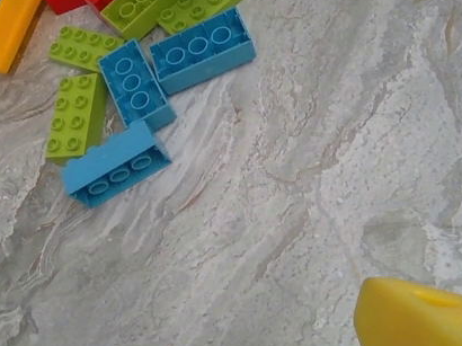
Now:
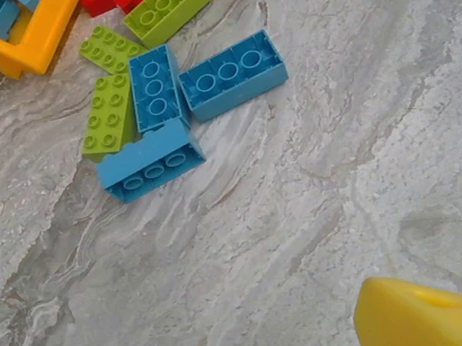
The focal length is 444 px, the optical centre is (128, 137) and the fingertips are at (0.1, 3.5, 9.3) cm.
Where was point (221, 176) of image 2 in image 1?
[187, 180]
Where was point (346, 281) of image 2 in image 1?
[311, 286]
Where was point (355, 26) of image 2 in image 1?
[320, 30]
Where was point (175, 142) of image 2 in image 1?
[141, 144]
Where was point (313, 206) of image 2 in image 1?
[279, 211]
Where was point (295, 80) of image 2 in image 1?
[261, 83]
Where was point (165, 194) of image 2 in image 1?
[130, 199]
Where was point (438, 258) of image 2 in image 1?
[399, 263]
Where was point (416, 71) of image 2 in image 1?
[378, 76]
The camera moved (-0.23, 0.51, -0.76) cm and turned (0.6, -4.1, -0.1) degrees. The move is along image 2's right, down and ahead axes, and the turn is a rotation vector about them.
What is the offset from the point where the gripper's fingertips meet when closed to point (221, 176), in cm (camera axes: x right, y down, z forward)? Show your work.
Match in image 1: (187, 180)
Lens distortion: small
Corrected for the turn = (187, 180) rotated by (-0.6, 4.1, 0.1) degrees = (220, 185)
Parallax in y = 185 - 176 = 9 px, too small to triangulate
Depth ≈ 28.1 cm
Right of the camera = (x - centre x) · depth / focal length = (221 - 128) · 28.1 / 444 = 5.9 cm
Down from the camera = (y - centre y) · depth / focal length = (176 - 137) · 28.1 / 444 = 2.5 cm
From the fingertips = (right, down, depth) - fingertips = (5.9, 2.5, 28.1) - (0.1, 3.5, 9.3) = (5.8, -1.0, 18.8) cm
Between the fingers? no
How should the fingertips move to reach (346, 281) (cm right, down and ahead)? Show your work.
Match in image 1: (311, 286)
Lens distortion: small
Corrected for the turn = (311, 286) rotated by (-0.6, 4.1, 0.1) degrees = (350, 297)
Parallax in y = 297 - 281 = 16 px
Pixels from centre = 297 - 137 = 160 px
Depth = (focal length · move down - pixels from centre · move ahead) / parallax = (444 · 0.51 - 160 · (-0.76)) / 16 = (226.44 - (-121.6)) / 16 = 348.04 / 16 = 21.8 cm
Right of the camera ≈ 10.8 cm
Down from the camera ≈ 7.2 cm
From the fingertips = (right, down, depth) - fingertips = (10.8, 7.2, 21.8) - (0.1, 3.5, 9.3) = (10.7, 3.7, 12.5) cm
Between the fingers? no
